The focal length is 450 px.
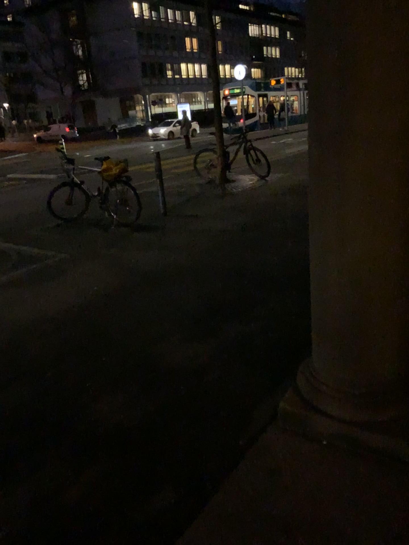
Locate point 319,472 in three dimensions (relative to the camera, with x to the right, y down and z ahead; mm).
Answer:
(460, 819, 1805)

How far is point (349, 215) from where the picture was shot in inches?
66.5

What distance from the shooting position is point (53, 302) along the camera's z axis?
392 cm

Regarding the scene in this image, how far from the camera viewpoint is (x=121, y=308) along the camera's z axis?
12.0 ft

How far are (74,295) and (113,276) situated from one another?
1.58 feet

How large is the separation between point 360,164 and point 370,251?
1.08 ft

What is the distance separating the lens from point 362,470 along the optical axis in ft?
5.88

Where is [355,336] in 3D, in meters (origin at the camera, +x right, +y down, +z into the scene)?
(0.62, 0.28, 1.85)

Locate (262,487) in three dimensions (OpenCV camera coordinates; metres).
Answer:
(0.23, 0.86, 1.76)

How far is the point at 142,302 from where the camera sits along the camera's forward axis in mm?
3725

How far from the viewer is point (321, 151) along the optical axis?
1.68 m

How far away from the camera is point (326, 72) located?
1.57 meters

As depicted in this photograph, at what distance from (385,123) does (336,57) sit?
0.28 meters

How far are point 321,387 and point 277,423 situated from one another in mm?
287

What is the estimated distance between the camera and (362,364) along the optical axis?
188 centimetres

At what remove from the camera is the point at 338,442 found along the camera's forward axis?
6.28 feet
